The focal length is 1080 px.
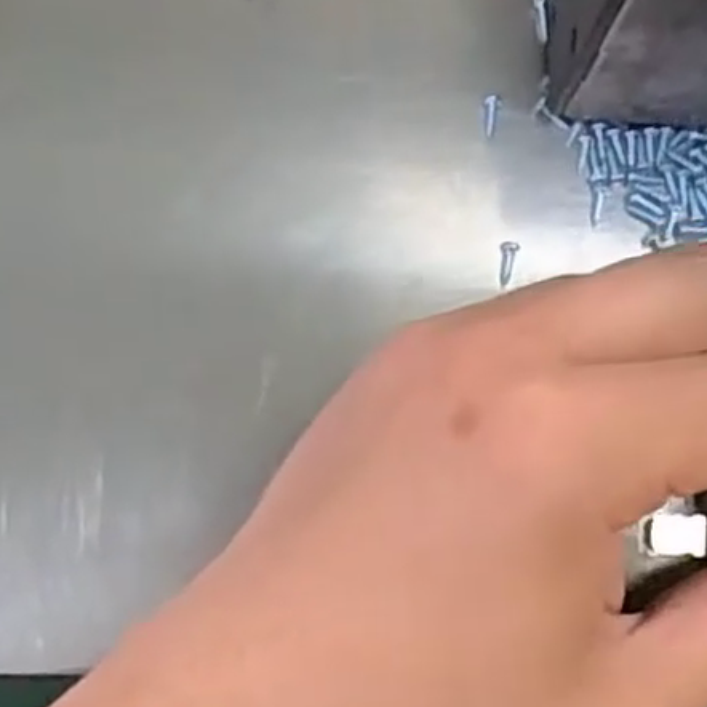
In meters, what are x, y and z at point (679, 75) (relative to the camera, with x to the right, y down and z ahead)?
(0.068, -0.058, 0.218)

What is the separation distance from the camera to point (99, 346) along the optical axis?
0.781ft

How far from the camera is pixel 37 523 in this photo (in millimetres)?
237

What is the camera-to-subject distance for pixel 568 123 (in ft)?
0.822

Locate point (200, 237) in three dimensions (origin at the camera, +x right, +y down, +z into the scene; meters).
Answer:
(-0.033, -0.025, 0.242)

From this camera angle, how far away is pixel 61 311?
0.780ft

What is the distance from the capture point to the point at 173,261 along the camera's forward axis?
0.789 feet

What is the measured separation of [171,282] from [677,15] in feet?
0.389

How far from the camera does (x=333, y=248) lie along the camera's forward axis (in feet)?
0.813

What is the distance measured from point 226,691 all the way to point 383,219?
0.113 meters

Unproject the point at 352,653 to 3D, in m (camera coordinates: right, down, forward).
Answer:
(0.000, 0.048, 0.174)

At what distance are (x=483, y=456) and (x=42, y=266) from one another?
11.6cm

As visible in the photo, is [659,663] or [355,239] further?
[355,239]

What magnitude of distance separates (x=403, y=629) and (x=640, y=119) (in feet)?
0.458

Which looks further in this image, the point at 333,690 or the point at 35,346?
the point at 35,346

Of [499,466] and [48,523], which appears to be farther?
[48,523]

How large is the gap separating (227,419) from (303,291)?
0.033m

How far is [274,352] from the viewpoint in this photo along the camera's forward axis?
24.2cm

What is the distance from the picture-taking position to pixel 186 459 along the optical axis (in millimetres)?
237

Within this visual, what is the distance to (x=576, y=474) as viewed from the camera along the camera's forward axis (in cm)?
16.2

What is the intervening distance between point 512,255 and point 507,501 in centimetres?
9.6

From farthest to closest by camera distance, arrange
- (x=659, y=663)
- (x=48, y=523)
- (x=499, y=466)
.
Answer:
(x=48, y=523), (x=659, y=663), (x=499, y=466)

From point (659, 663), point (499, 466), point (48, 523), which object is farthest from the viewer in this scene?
point (48, 523)
